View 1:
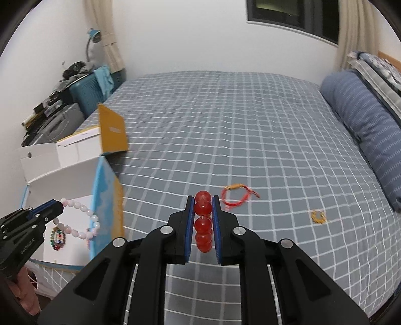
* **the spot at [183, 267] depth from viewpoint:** 9.2 in
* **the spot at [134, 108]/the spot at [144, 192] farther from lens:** The spot at [134, 108]
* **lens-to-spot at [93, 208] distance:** 7.7 in
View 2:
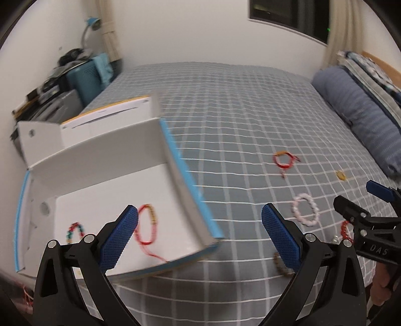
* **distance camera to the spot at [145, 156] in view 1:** 17.9 in
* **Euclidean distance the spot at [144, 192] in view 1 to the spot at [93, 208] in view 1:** 6.3 in
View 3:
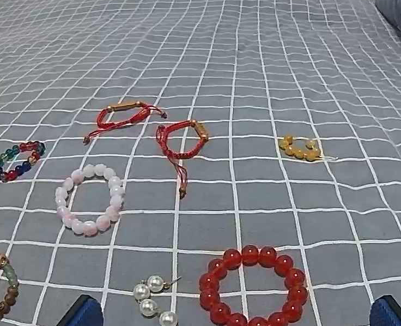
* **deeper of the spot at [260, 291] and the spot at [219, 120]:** The spot at [219, 120]
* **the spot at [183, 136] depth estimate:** 14.3 in
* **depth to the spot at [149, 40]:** 26.4 in
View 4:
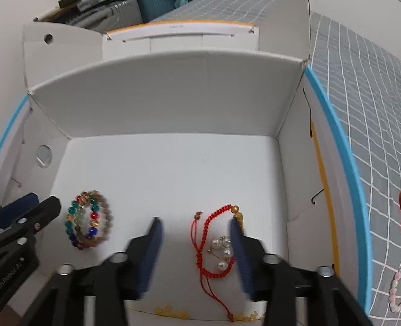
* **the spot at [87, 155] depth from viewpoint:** 9.4 in
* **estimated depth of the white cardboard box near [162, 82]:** 6.8 in
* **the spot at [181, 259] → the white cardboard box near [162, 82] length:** 7.1 in
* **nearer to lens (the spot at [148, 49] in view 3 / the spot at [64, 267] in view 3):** The spot at [64, 267] in view 3
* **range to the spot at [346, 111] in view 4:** 10.9 in
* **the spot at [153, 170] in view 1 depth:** 16.0 in
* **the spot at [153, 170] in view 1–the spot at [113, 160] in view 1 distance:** 6.7 in
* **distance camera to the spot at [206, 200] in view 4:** 7.8 in
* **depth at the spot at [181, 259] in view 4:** 6.7 in
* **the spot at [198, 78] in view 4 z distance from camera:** 6.6 in
